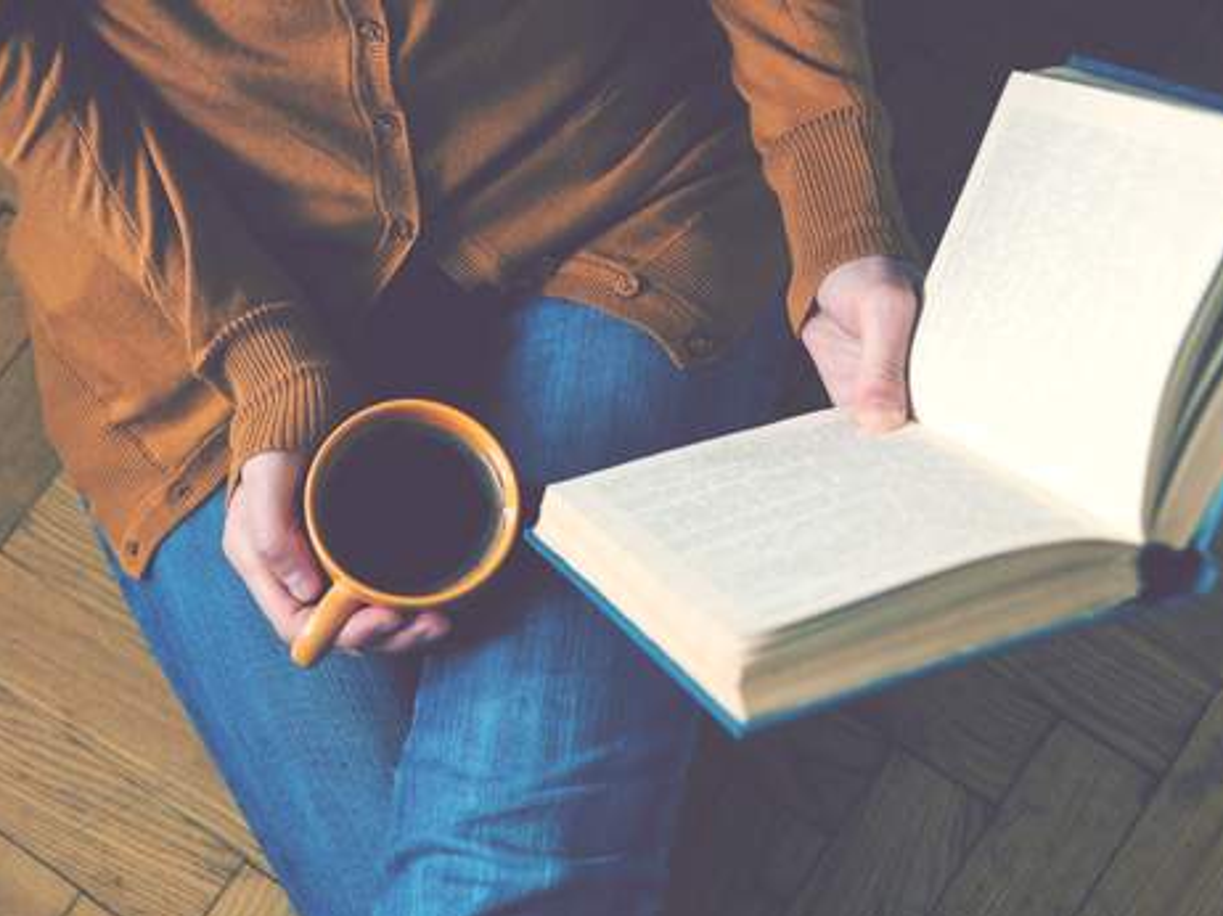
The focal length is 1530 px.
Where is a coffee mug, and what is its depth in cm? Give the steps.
Pixel: (403, 512)
Opposite edges: (292, 655), (477, 422)
Apparent span = √((477 − 292)² + (655 − 422)²) = 298 px
True span ≈ 11.0 cm
Depth = focal length × true span ÷ apparent span = 1530 × 11.0 ÷ 298 = 56.5 cm
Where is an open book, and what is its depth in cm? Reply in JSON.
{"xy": [1012, 403], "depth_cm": 48.2}
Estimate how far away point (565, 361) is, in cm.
63.2
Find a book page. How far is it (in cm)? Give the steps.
Pixel: (808, 517)
Opposite edges: (538, 528), (1094, 522)
Apparent span = √((1094 − 538)² + (528 − 522)²) = 556 px
True span ≈ 17.1 cm
Depth = focal length × true span ÷ apparent span = 1530 × 17.1 ÷ 556 = 47.1 cm
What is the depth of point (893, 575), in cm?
43.3
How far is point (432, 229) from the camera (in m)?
0.630
